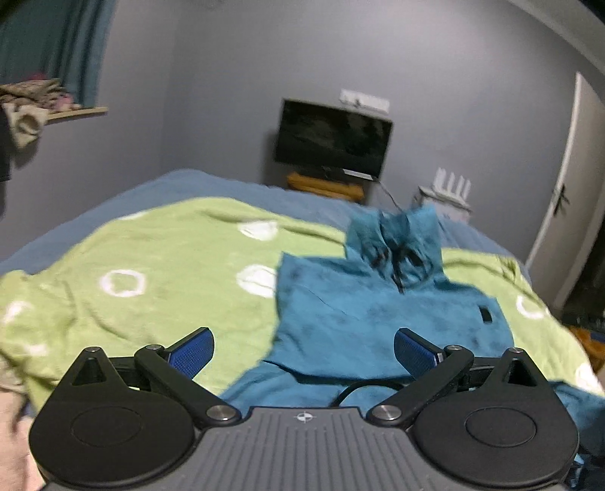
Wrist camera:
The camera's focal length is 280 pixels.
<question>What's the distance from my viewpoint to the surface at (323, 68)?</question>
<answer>The depth is 1.82 m.</answer>
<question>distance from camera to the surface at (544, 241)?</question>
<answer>1.75 m, roughly.</answer>
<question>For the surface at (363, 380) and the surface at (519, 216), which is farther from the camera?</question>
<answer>The surface at (519, 216) is deeper.</answer>
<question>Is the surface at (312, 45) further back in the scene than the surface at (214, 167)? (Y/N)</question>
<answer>N</answer>
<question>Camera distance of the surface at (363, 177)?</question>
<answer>I'd say 2.05 m.</answer>
